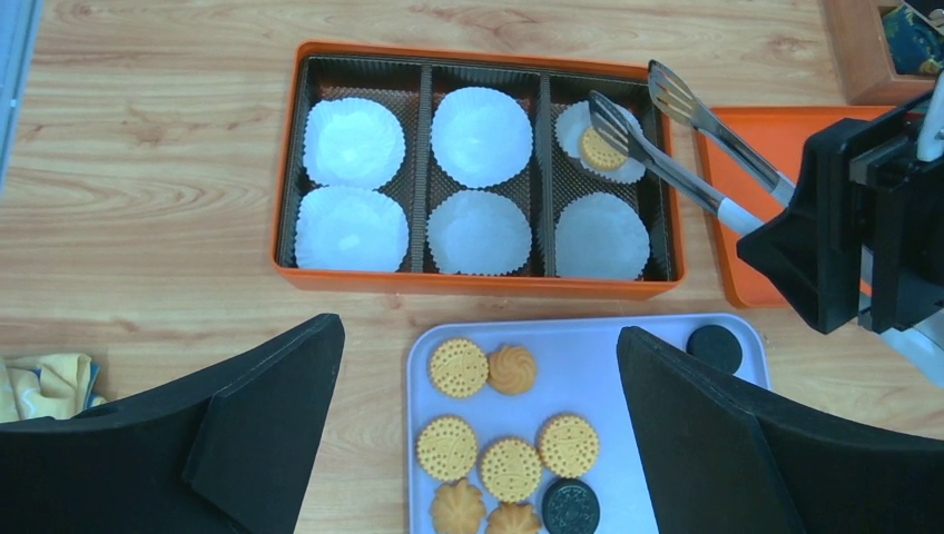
Now determine: the orange tray seen at column 775, row 128 or the yellow cloth, which is farther from the camera?
The orange tray.

How far should the jaws open to grab the golden cookie seen at column 456, row 362?
1.8 inches.

what depth is the golden cookie seen at column 456, row 362 at
15.2 inches.

